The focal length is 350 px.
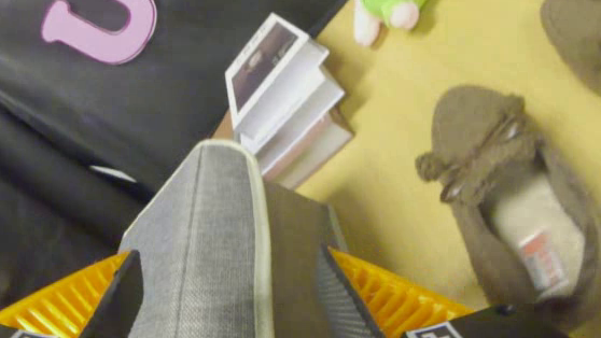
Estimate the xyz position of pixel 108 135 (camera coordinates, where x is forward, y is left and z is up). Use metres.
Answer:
(0.966, 0.587, 0.107)

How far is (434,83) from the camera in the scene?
36.9 centimetres

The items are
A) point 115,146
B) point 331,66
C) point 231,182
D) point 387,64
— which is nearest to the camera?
point 231,182

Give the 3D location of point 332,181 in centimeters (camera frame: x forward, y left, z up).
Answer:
(42.8, -3.9, -1.8)

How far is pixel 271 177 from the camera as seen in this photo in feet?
1.527

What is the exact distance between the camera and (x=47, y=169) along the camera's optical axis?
0.821 m

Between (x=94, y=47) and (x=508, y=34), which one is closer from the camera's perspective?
(x=508, y=34)

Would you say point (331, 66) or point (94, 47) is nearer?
point (331, 66)

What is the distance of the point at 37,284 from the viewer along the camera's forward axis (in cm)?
59.3

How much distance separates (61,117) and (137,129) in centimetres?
25.3

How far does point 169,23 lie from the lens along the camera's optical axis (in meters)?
0.756

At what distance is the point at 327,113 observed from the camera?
429 mm

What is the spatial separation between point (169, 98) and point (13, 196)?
0.534 metres

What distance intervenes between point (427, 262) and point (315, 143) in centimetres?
22.3

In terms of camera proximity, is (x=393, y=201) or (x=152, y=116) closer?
(x=393, y=201)

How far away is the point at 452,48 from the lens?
14.37 inches

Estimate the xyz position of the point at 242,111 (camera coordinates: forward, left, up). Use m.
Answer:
(0.468, 0.077, 0.089)

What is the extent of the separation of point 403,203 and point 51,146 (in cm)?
99.0

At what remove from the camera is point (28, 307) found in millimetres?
82

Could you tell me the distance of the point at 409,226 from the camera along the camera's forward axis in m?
0.311

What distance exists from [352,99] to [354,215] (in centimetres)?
19.8

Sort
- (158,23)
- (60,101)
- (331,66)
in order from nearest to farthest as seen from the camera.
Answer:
1. (331,66)
2. (158,23)
3. (60,101)

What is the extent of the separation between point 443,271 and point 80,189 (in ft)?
3.139
